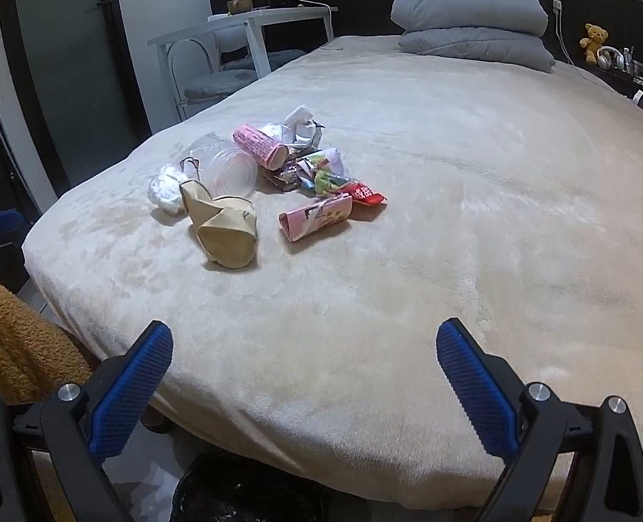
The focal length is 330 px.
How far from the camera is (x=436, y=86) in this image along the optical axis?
64.5cm

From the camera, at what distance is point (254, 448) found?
24.0 centimetres

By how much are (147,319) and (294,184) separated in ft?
0.704

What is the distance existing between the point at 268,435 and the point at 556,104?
2.683 ft

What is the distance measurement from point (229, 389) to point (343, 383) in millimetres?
80

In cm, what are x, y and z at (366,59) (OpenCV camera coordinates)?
(17.1, -71.4, 100.1)

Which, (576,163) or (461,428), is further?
(576,163)

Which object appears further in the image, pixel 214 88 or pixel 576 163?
pixel 214 88

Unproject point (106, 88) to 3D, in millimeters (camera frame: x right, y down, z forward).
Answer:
(-1114, -880, 1251)

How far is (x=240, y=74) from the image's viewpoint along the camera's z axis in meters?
1.377

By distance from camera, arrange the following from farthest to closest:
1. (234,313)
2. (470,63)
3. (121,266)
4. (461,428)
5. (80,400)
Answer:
(470,63), (121,266), (234,313), (461,428), (80,400)

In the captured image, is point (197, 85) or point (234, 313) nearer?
point (234, 313)

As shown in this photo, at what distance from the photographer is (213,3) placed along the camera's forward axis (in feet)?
5.554

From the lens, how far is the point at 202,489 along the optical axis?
1.437 ft

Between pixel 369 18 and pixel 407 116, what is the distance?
1.568 metres

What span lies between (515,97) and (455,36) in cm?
67.4

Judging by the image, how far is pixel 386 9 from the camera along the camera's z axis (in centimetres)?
145.1

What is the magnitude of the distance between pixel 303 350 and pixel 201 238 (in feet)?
0.417

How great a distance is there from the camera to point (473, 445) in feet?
0.551

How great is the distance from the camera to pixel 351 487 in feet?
0.775

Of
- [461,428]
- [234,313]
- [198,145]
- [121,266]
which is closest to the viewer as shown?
[461,428]

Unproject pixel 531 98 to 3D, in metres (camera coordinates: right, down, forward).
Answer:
(0.496, -0.361, 0.573)

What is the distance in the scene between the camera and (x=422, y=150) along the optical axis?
0.391 metres
